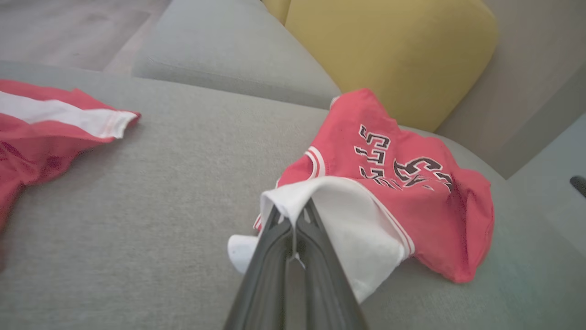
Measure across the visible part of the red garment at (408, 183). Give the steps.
True size ≈ 22.3 cm
Endpoints: (317, 134), (492, 229)
Apparent size = √((492 - 317)² + (229 - 134)²) = 199 px
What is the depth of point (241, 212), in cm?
19.6
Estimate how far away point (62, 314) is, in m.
0.116
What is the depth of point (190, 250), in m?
0.162
